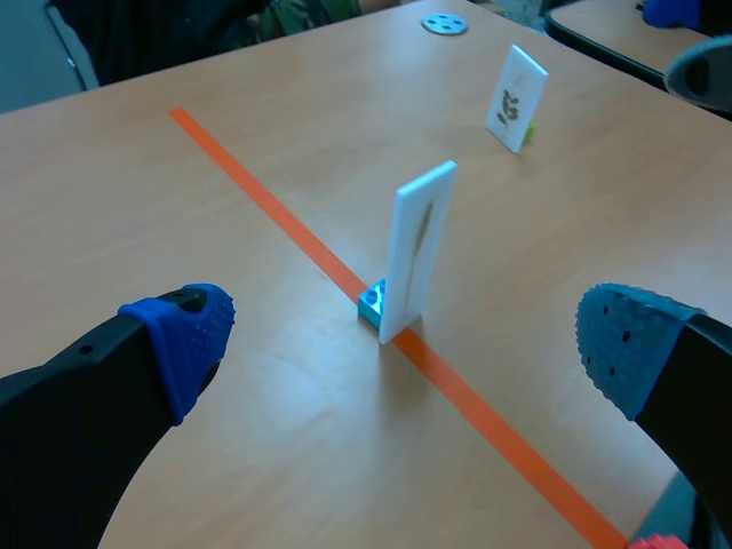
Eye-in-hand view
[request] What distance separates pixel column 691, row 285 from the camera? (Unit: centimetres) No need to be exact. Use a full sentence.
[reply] The camera sees pixel column 691, row 285 at a depth of 41cm.
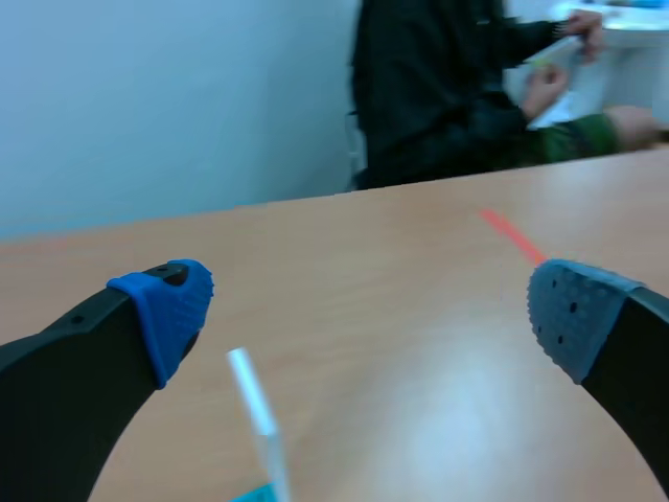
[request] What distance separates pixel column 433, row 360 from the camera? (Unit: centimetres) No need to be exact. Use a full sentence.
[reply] The camera sees pixel column 433, row 360 at a depth of 35cm.
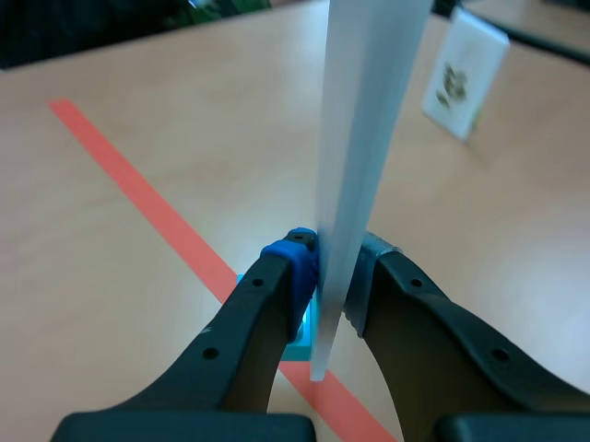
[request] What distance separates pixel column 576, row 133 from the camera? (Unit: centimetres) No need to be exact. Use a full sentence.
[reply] The camera sees pixel column 576, row 133 at a depth of 40cm.
